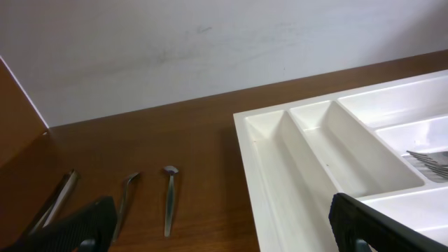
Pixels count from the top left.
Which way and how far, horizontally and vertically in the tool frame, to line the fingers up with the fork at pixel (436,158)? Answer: 28.4 centimeters right, 9.9 centimeters down
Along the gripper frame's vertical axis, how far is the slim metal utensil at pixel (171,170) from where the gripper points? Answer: 16.6 centimeters down
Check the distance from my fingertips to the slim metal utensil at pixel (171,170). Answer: 30.9 centimeters
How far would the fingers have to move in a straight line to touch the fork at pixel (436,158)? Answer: 35.1 centimeters
